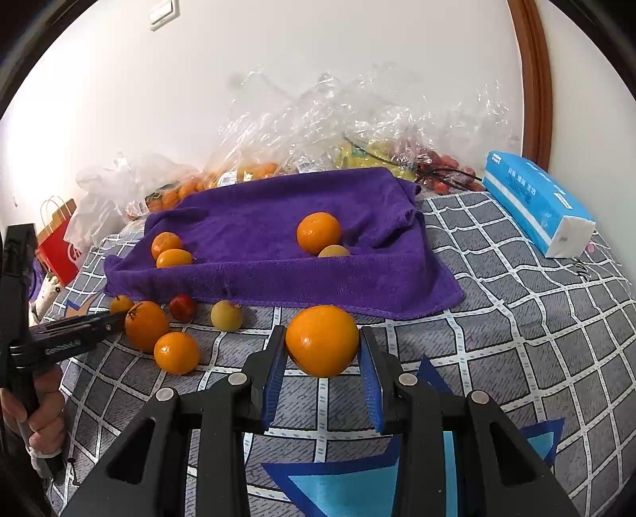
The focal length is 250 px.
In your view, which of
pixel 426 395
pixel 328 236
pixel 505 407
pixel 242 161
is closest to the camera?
pixel 426 395

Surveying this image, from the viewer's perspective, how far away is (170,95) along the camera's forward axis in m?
0.371

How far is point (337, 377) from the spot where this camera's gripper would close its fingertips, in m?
0.028

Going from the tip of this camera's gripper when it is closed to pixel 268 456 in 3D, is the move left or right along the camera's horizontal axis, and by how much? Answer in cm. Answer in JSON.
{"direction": "left", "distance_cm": 3.0}

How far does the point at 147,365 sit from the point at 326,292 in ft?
0.538

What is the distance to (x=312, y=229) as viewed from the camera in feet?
0.716

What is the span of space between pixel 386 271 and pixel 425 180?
0.753 feet

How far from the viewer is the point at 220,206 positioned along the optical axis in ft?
1.187

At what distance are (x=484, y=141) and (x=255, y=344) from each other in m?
0.486

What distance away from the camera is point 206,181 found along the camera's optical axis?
1.490 ft

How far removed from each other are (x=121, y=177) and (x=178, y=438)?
47.0cm

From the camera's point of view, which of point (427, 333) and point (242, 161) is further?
point (242, 161)

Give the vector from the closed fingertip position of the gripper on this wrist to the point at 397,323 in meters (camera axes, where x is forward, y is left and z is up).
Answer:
(0.028, -0.050, 0.001)

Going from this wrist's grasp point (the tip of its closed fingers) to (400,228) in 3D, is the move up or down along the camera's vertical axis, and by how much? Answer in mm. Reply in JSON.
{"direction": "up", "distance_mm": 71}

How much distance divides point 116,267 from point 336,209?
0.939 ft

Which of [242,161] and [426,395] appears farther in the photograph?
[242,161]

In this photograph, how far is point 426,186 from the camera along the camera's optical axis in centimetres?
31.6

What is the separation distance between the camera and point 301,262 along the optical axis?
0.174 m

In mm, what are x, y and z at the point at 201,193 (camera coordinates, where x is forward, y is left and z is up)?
(362, 202, 130)

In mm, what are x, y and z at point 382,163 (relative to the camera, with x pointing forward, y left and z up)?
(341, -92, 164)

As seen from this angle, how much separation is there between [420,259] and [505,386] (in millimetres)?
104

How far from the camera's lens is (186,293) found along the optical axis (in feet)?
0.647

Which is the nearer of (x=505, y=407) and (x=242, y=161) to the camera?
(x=505, y=407)

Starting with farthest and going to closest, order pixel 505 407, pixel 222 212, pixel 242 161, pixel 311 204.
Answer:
pixel 242 161
pixel 222 212
pixel 311 204
pixel 505 407

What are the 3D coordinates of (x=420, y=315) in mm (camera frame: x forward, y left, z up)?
(155, -67, -30)

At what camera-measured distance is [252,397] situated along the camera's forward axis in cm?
7.1

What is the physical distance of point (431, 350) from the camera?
134 millimetres
